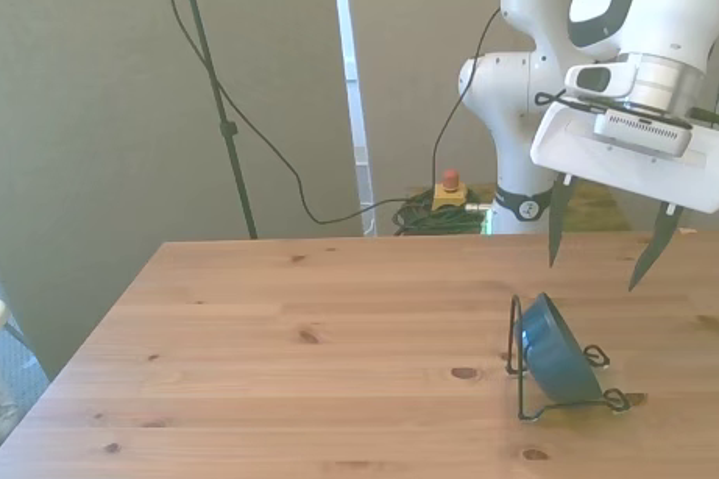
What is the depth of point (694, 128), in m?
0.591
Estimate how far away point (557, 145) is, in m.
0.625
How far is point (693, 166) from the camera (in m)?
0.594
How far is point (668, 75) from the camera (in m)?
0.565
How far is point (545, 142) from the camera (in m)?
0.628
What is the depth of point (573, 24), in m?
0.637
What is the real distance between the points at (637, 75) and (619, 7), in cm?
7.7
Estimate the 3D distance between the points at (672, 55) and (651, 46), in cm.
2.2
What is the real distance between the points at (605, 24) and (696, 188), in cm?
18.6
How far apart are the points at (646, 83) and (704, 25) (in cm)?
7.0
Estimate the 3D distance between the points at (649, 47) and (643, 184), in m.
0.129
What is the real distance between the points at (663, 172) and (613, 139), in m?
0.059
